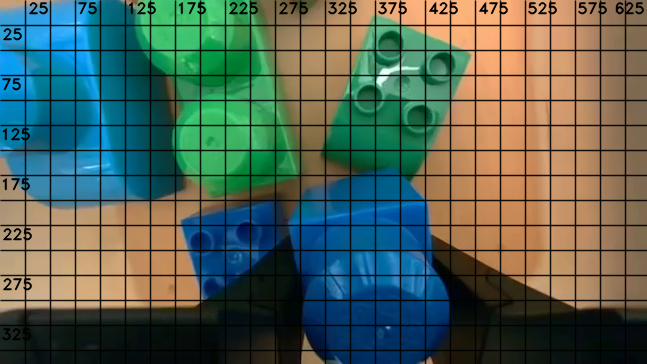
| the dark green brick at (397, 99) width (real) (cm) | 3.0 |
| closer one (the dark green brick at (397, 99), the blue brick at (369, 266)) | blue brick |
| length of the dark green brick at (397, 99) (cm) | 4.5 |
